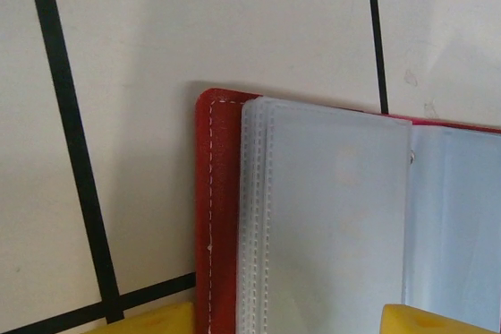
1. With pixel columns counted from the left edge, is the wallet's column minus the centre column negative or positive?
positive
2. In a per-half count of items, which half's total, left or right, does the wallet not add to?
left
